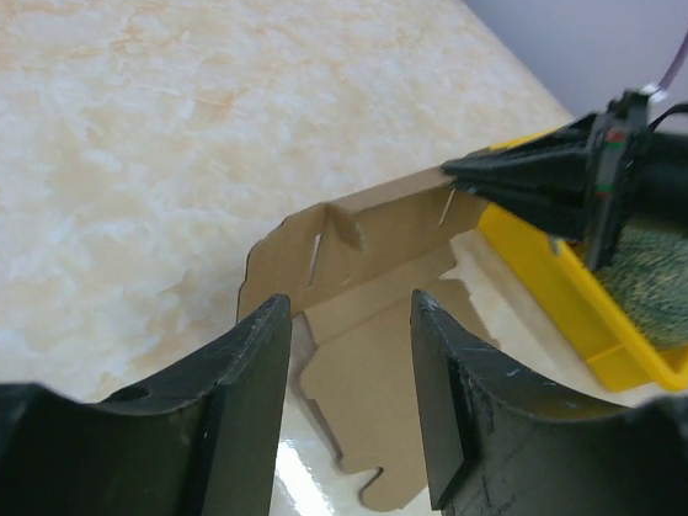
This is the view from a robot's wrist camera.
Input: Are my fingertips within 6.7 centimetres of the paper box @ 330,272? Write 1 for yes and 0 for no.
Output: 0
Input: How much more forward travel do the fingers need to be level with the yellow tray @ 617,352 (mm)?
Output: Approx. 101 millimetres.
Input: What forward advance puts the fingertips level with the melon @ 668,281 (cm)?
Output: Roughly 12.9 centimetres.
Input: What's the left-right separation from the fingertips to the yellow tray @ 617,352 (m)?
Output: Roughly 0.218 metres to the right.
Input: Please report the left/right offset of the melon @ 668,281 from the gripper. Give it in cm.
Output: Roughly 24.1 centimetres to the right.
